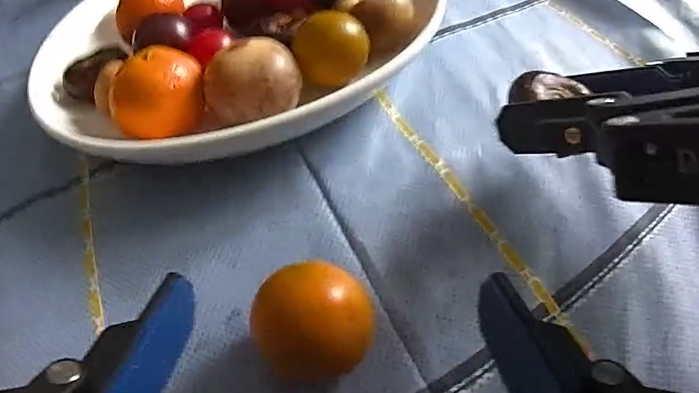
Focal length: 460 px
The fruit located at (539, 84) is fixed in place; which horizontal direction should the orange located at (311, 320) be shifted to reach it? right
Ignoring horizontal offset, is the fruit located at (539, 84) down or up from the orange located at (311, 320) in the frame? up
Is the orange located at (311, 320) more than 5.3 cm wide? no
